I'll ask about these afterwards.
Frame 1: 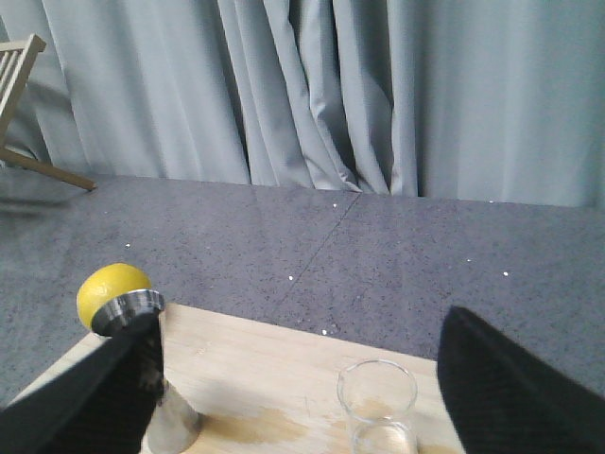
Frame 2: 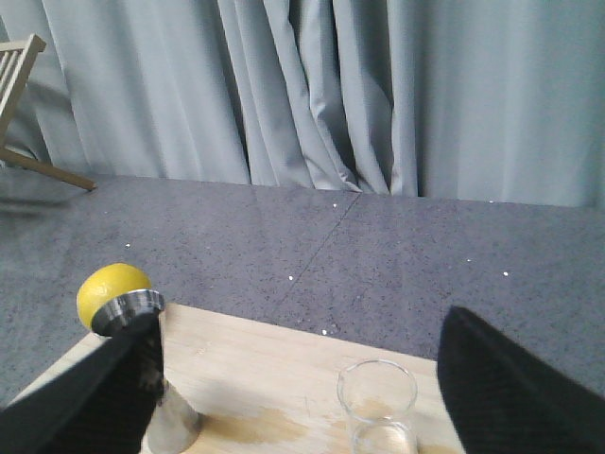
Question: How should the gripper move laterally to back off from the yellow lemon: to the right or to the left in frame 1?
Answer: right

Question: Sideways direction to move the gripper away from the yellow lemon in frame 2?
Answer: right

